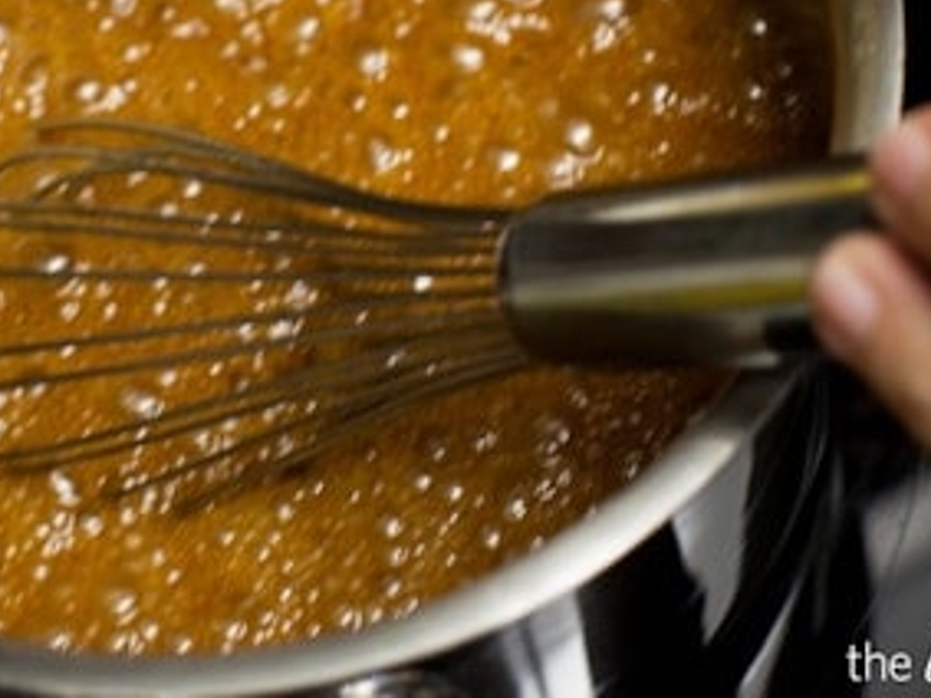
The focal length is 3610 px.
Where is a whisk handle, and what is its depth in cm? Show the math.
Pixel: (679, 265)
Opposite edges: (501, 301), (870, 225)
Apparent size = sqrt((870 - 501)^2 + (301 - 225)^2) = 377 px
True size ≈ 4.5 cm
Distance from the camera = focal length * true size / apparent size = 3610 * 4.5 / 377 = 43.1 cm
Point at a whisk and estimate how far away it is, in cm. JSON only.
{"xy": [333, 297], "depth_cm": 52.0}
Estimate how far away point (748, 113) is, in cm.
53.4
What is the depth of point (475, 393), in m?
0.51
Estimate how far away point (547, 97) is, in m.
0.54
